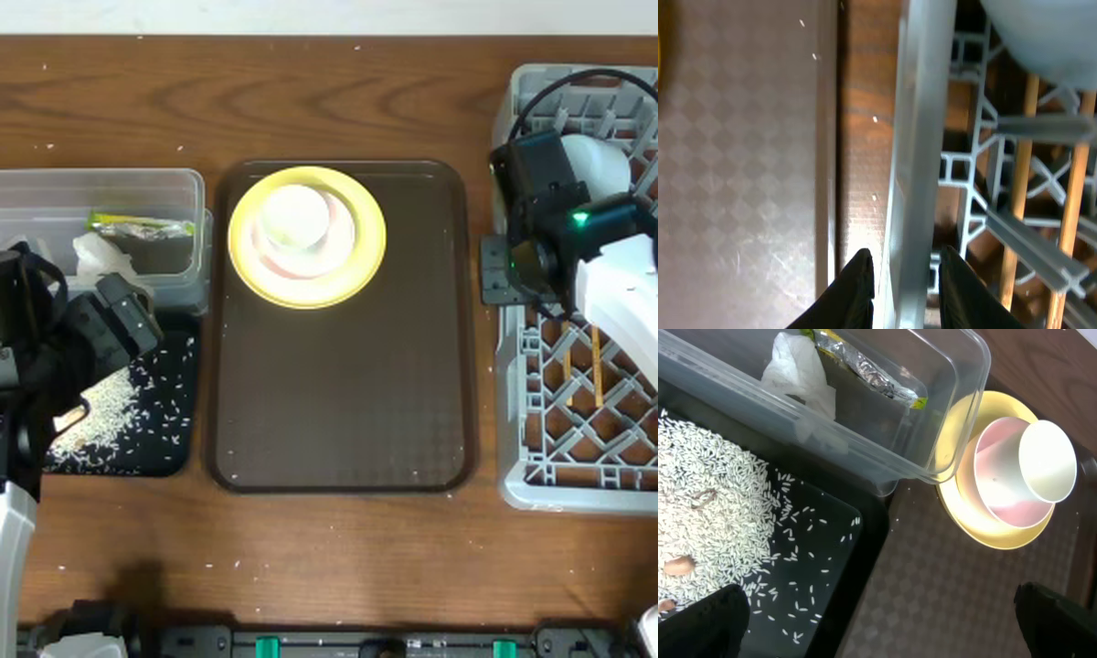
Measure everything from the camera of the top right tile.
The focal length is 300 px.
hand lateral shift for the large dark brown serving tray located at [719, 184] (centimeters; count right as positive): -11.3
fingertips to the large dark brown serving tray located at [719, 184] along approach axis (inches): 3.5
